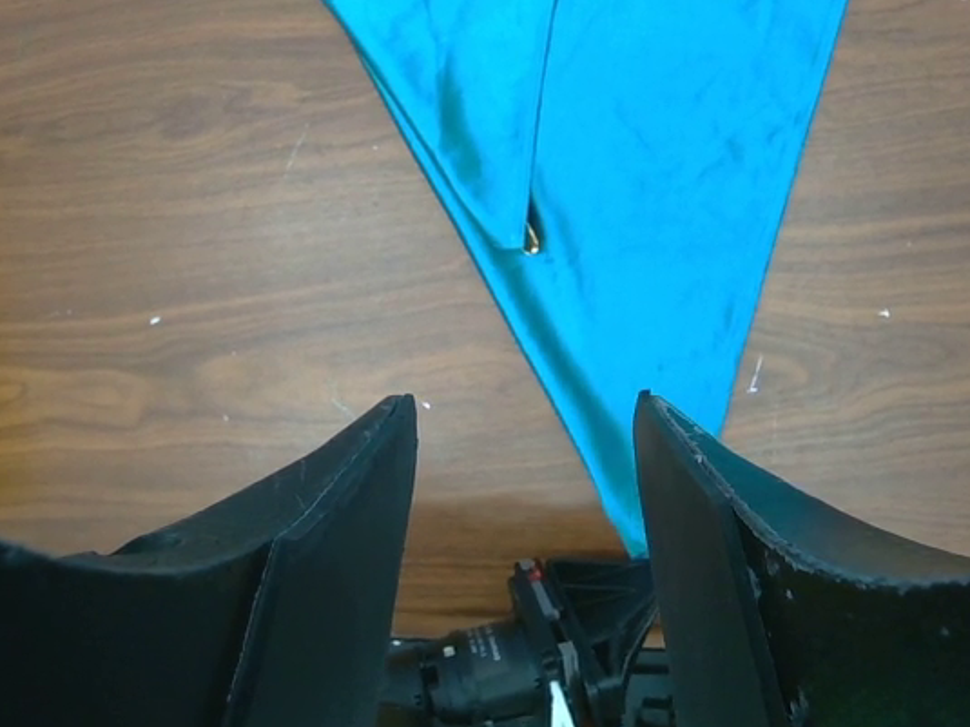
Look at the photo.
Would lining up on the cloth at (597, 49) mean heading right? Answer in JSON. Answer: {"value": true}
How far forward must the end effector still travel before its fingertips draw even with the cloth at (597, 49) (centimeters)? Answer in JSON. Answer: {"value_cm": 33.3}
